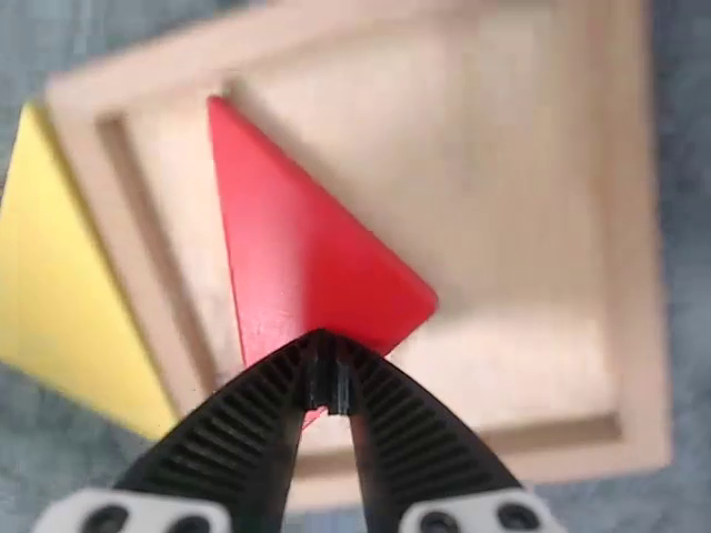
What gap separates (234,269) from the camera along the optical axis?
0.124 m

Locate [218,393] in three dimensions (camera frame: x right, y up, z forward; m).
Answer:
(-0.029, -0.025, 0.099)

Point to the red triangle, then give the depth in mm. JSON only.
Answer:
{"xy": [301, 255], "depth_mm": 121}

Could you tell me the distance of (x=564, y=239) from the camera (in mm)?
116

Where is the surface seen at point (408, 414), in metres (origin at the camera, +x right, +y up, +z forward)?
(0.008, -0.029, 0.098)

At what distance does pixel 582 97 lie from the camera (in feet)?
0.346

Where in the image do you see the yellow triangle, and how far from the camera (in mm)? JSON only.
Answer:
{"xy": [56, 301], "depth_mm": 135}

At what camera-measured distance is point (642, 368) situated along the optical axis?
0.125 m

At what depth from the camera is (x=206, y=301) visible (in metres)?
0.133

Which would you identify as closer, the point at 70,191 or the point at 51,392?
the point at 70,191

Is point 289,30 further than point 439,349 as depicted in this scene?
No

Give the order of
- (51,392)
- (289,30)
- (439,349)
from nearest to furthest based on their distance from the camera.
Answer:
(289,30) → (439,349) → (51,392)

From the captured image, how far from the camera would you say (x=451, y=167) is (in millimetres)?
113

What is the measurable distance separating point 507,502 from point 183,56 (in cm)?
10.9

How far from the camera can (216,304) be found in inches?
5.23

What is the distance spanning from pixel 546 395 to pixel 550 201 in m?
0.052

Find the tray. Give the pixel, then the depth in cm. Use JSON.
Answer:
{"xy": [622, 222], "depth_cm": 11.3}

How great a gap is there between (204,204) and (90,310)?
0.045 m

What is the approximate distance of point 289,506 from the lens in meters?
0.154

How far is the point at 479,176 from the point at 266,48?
0.179ft
